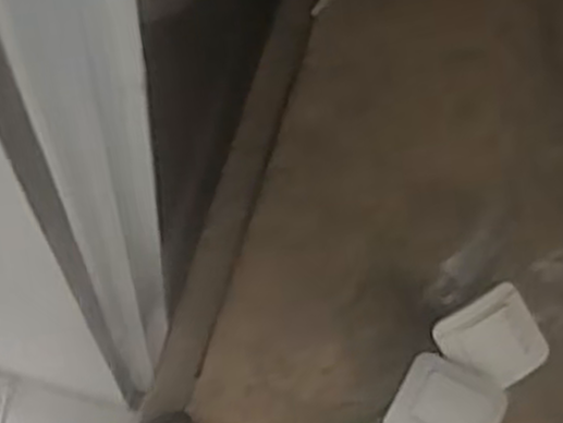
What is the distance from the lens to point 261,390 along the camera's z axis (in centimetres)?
72.2

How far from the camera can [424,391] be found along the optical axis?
2.264 feet

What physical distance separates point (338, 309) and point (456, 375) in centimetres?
11.7

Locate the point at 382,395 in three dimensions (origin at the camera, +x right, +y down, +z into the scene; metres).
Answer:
(0.085, 0.154, 0.717)

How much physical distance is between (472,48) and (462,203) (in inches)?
6.41

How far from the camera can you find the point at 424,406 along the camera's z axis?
2.246ft

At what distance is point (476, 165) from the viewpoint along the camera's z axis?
82.5cm

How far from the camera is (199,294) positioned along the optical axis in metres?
0.770

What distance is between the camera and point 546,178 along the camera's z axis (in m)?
0.825

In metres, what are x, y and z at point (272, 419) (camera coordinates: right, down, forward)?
(-0.007, 0.176, 0.714)

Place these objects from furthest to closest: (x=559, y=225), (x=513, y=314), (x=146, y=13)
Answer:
1. (x=146, y=13)
2. (x=559, y=225)
3. (x=513, y=314)

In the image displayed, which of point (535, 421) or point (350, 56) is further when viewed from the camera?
point (350, 56)

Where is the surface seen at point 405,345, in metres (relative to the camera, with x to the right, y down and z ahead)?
(0.105, 0.114, 0.734)

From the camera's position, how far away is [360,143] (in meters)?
0.827

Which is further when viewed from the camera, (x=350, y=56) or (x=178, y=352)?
(x=350, y=56)

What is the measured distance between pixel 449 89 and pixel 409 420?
1.096ft

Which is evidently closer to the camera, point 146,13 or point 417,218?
point 417,218

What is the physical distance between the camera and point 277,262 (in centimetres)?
77.3

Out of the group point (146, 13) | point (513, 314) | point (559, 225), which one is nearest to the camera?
point (513, 314)

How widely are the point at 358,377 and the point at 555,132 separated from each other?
1.025 feet

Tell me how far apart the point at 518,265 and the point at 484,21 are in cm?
25.3

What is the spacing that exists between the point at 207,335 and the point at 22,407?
668mm

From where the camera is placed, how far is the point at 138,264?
2.148 feet
